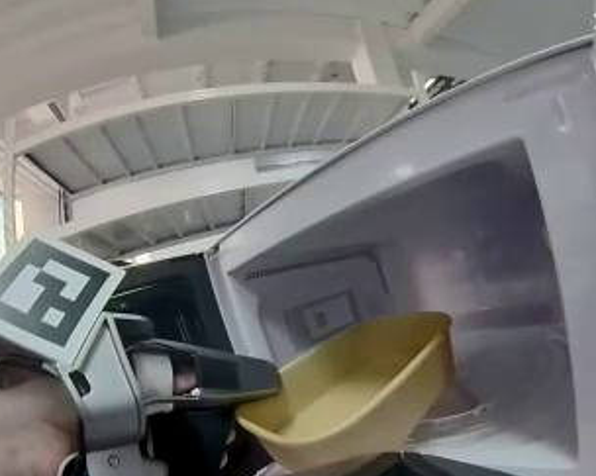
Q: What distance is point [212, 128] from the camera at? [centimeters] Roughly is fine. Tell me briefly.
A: Looks like 157cm.
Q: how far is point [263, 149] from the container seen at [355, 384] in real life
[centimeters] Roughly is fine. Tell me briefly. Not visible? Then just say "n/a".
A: Around 184cm, point to point.
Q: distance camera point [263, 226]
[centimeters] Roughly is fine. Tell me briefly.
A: I'd say 25cm.
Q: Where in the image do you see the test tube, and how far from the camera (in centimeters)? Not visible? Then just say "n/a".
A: n/a
